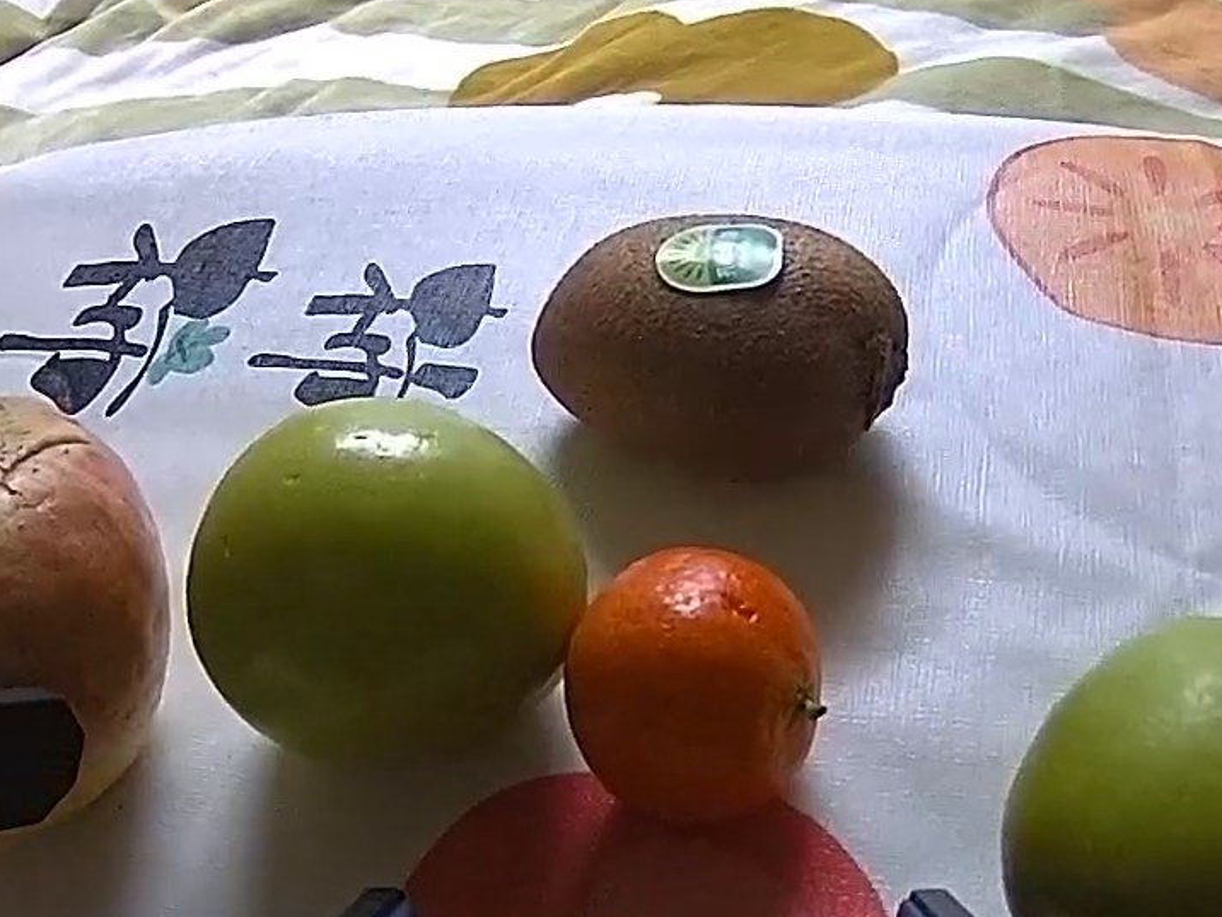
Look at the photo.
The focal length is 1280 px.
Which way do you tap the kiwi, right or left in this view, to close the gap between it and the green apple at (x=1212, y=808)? Right
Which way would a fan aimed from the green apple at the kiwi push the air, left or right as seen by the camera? Left
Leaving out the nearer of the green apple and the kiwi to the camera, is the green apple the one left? No
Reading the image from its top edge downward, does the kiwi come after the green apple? No
